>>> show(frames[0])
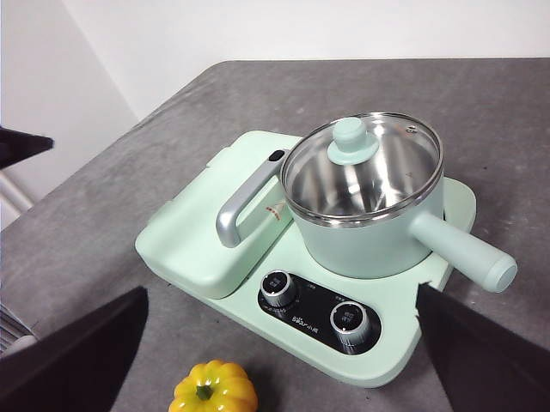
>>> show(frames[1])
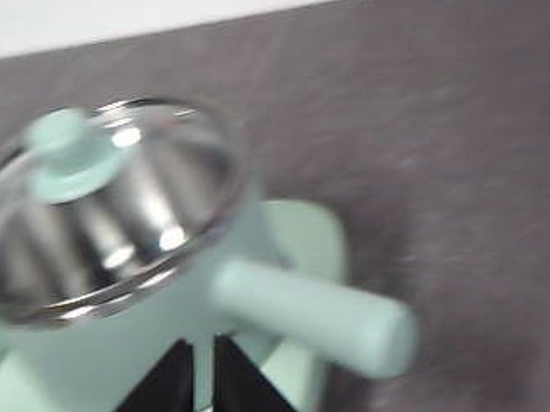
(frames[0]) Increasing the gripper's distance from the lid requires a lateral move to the left.
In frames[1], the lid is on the left.
